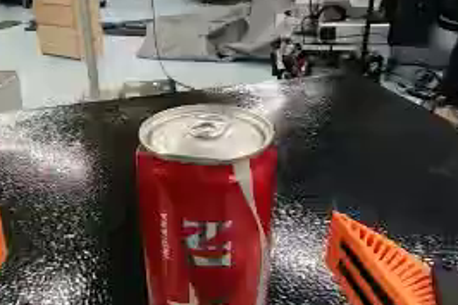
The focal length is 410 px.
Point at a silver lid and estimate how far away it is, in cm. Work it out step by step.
Position in the image: (212, 135)
Edges: (140, 134), (272, 134)
Apparent span = 272 − 140 = 132 px
Actual span ≈ 5.1 cm
Distance from the camera = focal length × actual span ÷ apparent span = 410 × 5.1 ÷ 132 = 15.8 cm
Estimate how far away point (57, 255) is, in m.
0.254
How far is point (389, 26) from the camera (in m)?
2.159
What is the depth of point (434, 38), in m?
2.801
